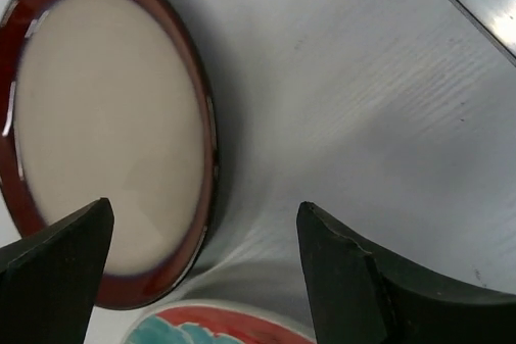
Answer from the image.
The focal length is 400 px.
Quick one: lateral offset from the jaws to the silver metal rail at column 507, row 12? Give it in cm. Return JSON. Count left as positive. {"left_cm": -10.1}
What is the forward (approach-axis) distance from the jaw tips to the silver metal rail at column 507, row 12? Give it in cm. Return JSON. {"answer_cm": 4.1}
How far away is the maroon-rimmed cream plate at column 103, row 119 from the hand's fingertips? Give it in cm. Return JSON. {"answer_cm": 12.7}
